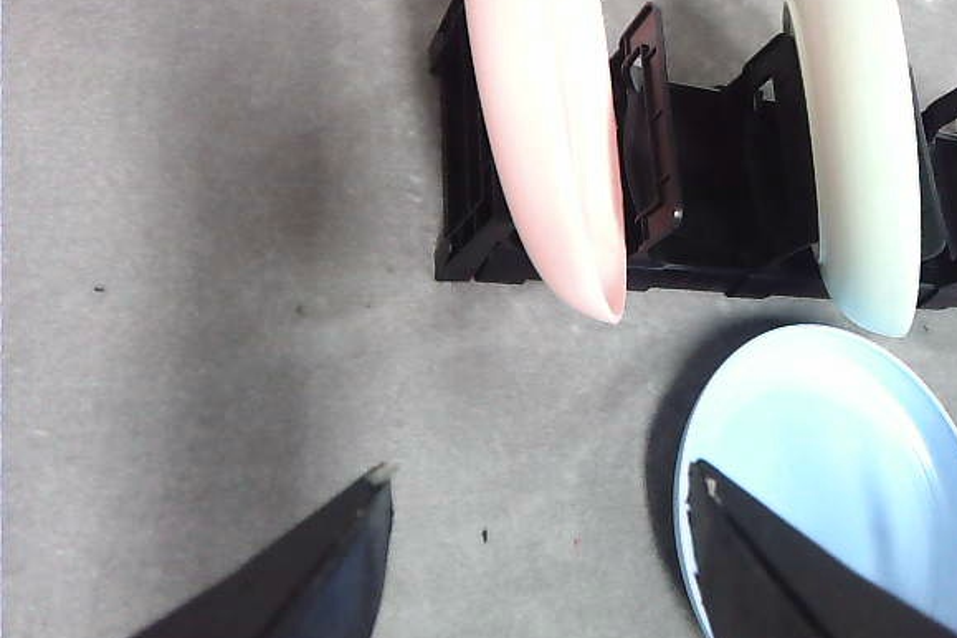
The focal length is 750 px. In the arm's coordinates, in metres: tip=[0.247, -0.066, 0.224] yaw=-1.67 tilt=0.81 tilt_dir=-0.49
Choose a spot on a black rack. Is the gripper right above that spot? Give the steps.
Black rack: pixel (711, 190)
Going straight down, the gripper lands at: (355, 557)
Error right in the picture ≈ 0.175 m
Error up in the picture ≈ 0.193 m
Picture right, in the arm's axes = (cos(yaw), sin(yaw)) = (cos(-1.67), sin(-1.67)) = (-0.099, -0.995)
Picture up, in the arm's axes = (-sin(yaw), cos(yaw)) = (0.995, -0.099)
Move = error right · picture right + error up · picture up = 0.175 · (-0.099, -0.995) + 0.193 · (0.995, -0.099) = (0.175, -0.193) m
New position = tip + move = (0.247, -0.066) + (0.175, -0.193) = (0.422, -0.259) m
Length of the move = √(0.175² + (-0.193)²) = 0.261 m
Lined up (within 0.02 m)? 0.261 ≥ 0.02, so no
